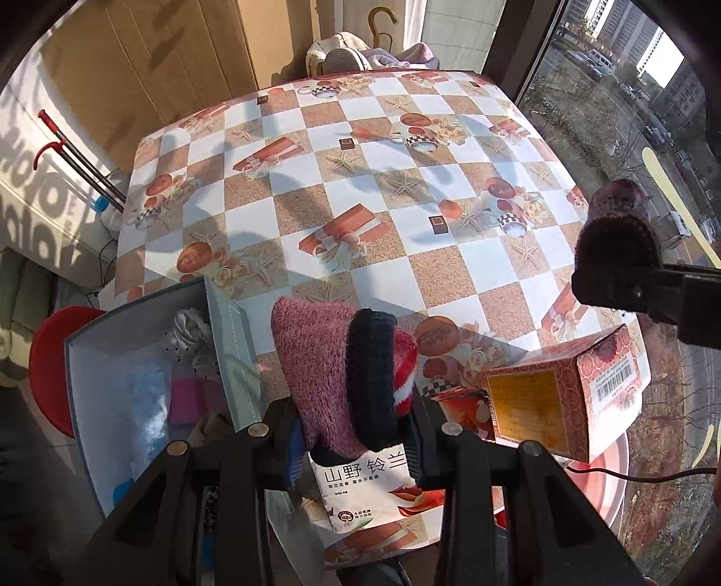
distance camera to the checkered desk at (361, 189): 13 inches
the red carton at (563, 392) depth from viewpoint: 5 inches
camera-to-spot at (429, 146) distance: 14 inches
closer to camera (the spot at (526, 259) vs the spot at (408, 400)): the spot at (408, 400)
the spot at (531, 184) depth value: 13 inches
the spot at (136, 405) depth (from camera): 7 inches
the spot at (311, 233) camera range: 12 inches
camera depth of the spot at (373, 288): 12 inches
